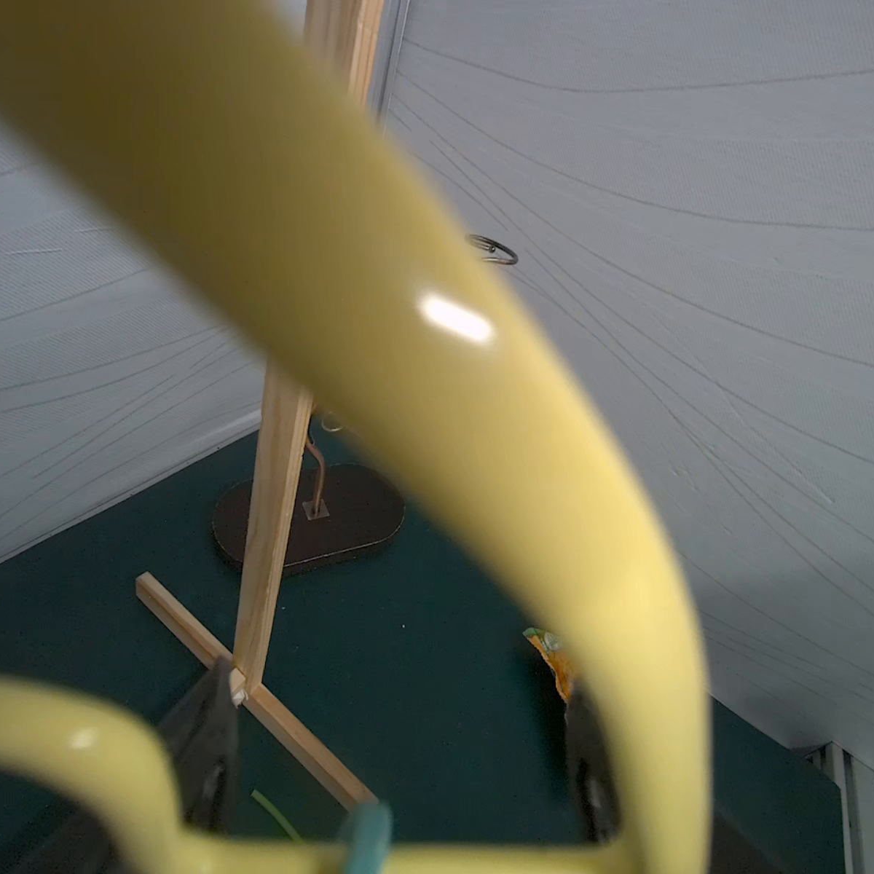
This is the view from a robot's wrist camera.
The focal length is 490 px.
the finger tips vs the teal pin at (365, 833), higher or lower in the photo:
higher
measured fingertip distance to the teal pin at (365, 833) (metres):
0.036
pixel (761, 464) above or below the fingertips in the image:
above
